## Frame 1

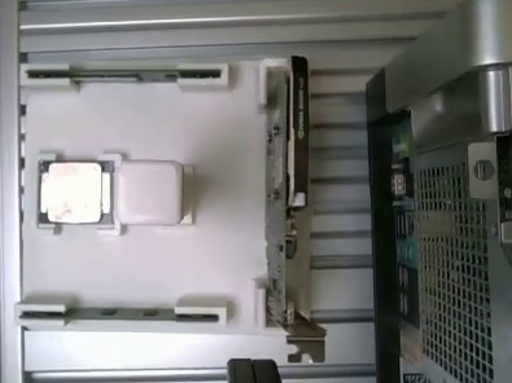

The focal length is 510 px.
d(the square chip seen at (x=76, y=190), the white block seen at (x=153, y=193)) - 5.9 inches.
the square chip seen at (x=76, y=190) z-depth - 13.7 inches.
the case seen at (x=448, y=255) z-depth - 11.1 inches.
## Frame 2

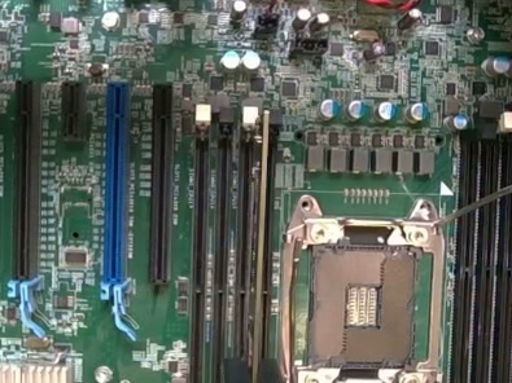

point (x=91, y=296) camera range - 9.2 inches.
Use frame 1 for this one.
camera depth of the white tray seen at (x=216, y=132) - 14.4 inches.
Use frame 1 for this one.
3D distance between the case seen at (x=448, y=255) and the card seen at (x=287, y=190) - 3.6 inches.
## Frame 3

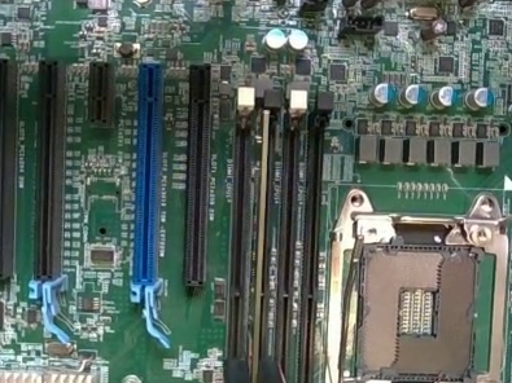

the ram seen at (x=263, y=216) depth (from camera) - 8.4 inches.
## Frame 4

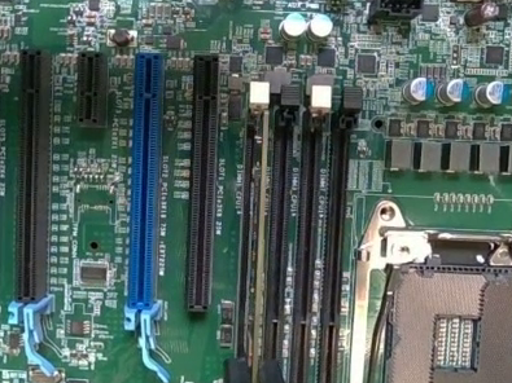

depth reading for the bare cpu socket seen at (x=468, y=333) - 7.7 inches.
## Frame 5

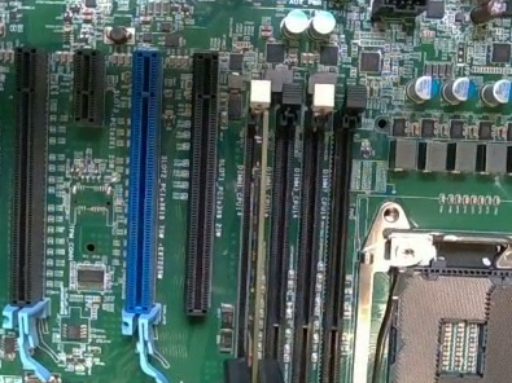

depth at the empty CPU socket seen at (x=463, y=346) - 7.6 inches.
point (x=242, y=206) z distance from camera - 7.3 inches.
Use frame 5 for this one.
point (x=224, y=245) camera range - 7.3 inches.
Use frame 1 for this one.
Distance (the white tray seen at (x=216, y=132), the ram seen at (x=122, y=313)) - 5.7 inches.
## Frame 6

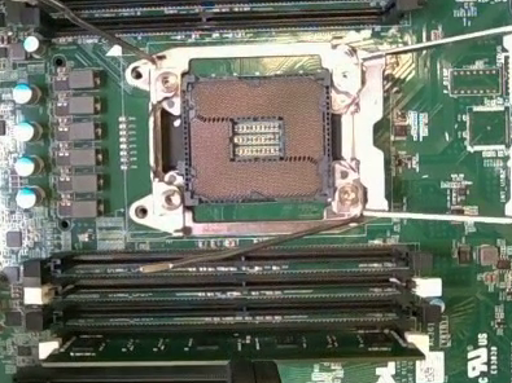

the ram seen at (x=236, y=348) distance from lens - 7.8 inches.
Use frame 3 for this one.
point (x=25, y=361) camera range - 8.4 inches.
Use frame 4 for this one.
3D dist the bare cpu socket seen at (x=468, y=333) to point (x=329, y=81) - 4.2 inches.
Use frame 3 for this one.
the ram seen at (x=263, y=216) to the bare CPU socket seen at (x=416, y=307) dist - 3.1 inches.
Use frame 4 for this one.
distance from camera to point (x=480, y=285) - 7.7 inches.
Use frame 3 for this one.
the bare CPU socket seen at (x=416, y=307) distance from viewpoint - 8.9 inches.
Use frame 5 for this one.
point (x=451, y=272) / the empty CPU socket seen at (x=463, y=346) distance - 1.1 inches.
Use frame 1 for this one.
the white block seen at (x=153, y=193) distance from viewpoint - 8.8 inches.
